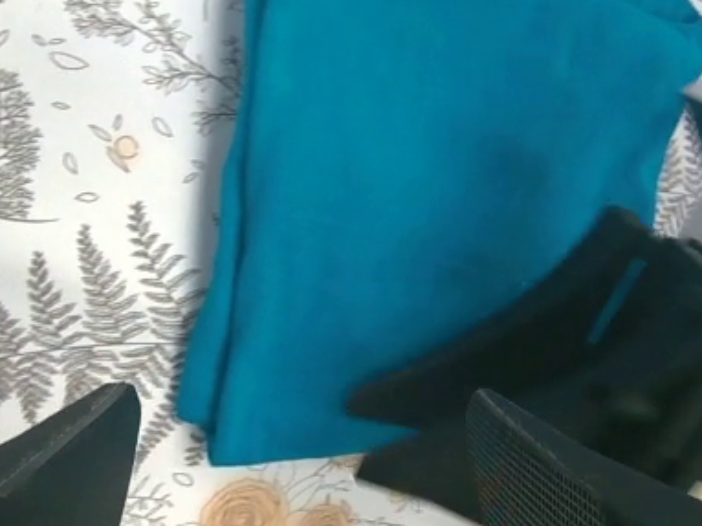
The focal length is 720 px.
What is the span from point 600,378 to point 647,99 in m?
0.16

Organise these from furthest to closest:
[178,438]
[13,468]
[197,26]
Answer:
[178,438] > [197,26] > [13,468]

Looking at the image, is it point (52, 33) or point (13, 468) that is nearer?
point (13, 468)

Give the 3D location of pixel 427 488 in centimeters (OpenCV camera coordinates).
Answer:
(2.6, 7.5, 23.8)

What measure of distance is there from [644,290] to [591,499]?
0.18m

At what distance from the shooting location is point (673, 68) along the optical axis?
329 mm

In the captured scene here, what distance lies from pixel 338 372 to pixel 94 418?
0.520 ft

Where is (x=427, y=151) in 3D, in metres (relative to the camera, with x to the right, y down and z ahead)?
(0.028, -0.041, 0.275)

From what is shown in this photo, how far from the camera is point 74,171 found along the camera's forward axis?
0.23m

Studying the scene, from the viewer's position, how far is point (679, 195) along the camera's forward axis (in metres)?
0.39

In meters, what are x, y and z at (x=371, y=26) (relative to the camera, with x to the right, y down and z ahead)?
(0.007, -0.081, 0.256)

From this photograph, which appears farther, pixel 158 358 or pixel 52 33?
pixel 158 358

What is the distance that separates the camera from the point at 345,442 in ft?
0.93

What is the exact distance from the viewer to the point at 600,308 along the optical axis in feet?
0.85

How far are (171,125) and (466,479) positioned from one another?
0.16 metres

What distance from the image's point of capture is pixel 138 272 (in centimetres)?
25.1

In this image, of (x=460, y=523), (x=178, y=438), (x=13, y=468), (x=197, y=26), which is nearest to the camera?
(x=13, y=468)

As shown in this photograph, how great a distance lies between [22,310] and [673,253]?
21.6 centimetres

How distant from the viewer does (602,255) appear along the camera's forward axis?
0.830 ft

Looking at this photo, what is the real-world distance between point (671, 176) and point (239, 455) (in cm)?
26.5

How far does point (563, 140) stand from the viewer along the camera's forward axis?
1.008ft

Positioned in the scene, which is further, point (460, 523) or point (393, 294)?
point (460, 523)

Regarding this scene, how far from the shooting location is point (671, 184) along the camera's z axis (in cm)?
38.4
